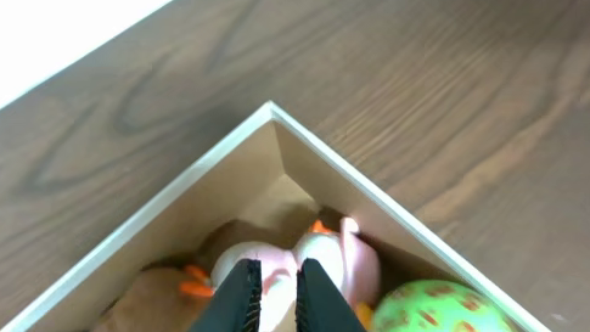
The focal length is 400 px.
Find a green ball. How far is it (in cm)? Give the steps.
Pixel: (437, 321)
Opposite edges: (372, 319), (506, 319)
Apparent size = 506 - 372 = 134 px
Real size ≈ 5.5 cm
Distance = focal length * real size / apparent size = 400 * 5.5 / 134 = 16.4 cm
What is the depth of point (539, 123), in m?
0.306
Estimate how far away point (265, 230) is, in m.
0.291
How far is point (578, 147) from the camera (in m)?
0.293
